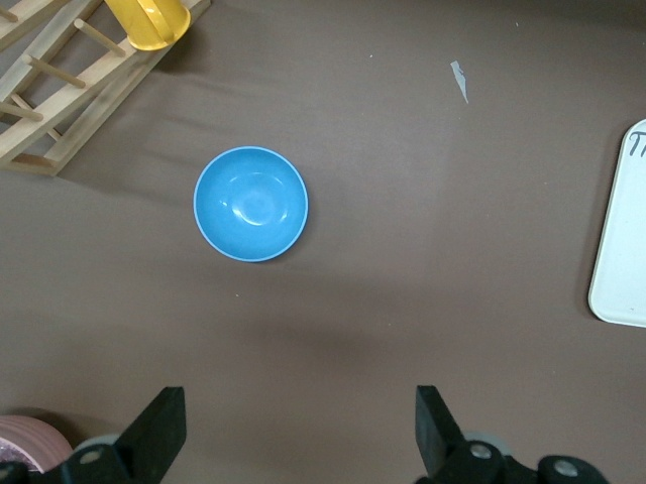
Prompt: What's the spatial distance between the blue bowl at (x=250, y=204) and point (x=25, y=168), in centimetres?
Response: Looks like 27.2 centimeters.

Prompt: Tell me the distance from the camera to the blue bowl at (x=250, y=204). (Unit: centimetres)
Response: It's about 49.9 centimeters away.

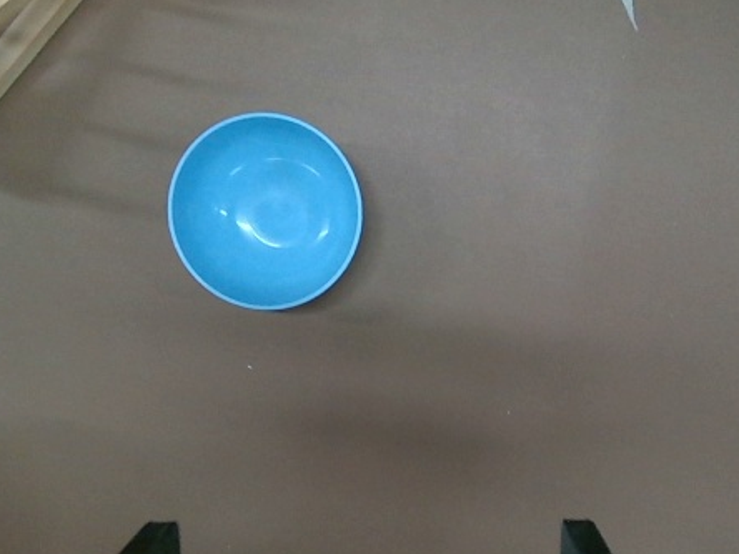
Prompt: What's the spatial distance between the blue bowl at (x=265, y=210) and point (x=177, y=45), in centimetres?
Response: Looks like 14.2 centimeters.

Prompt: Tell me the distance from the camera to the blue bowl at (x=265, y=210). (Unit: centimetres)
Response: It's about 49.1 centimeters away.

